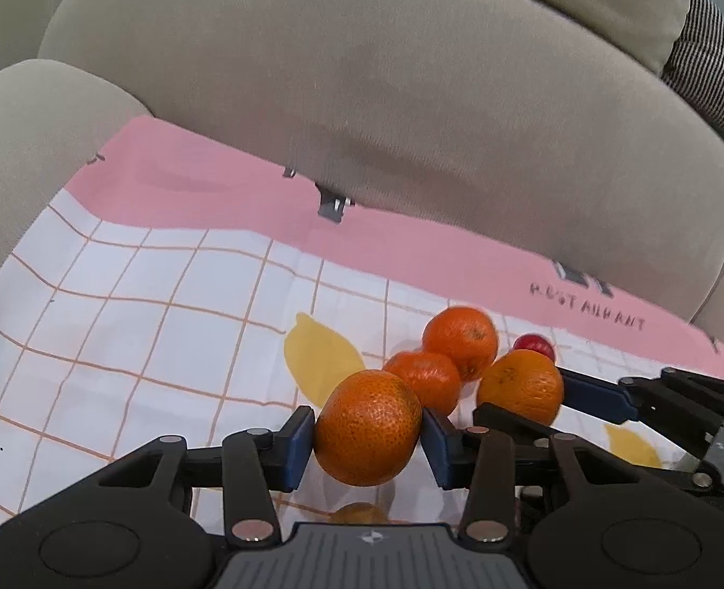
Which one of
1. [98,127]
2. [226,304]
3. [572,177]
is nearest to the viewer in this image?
[226,304]

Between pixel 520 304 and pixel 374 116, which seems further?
pixel 374 116

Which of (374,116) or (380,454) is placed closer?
(380,454)

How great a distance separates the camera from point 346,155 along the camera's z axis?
36.7 cm

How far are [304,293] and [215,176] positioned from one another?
0.149 metres

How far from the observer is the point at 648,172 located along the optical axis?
0.363m

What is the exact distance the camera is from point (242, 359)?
0.683 ft

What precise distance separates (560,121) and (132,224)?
404 mm

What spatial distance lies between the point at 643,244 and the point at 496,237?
0.663 feet

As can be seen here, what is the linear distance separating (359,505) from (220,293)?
0.146 meters

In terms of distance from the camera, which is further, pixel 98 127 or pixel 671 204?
pixel 671 204

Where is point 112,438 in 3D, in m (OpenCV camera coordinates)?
(-0.125, 0.069, 0.161)

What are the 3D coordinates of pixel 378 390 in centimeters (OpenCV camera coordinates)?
(0.6, 3.3, 13.4)

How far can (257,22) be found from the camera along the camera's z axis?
0.311 metres

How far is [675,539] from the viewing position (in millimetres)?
42

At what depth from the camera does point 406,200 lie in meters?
0.385

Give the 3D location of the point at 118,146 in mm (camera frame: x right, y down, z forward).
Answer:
(-220, -137, 295)

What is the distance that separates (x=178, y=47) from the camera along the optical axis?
12.50 inches

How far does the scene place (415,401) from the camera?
0.140 m

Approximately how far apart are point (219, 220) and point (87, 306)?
4.46 inches

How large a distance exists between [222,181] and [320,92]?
12.6cm

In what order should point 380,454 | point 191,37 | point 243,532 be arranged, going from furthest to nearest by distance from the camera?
point 191,37 → point 380,454 → point 243,532

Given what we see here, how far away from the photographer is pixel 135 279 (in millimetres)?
230
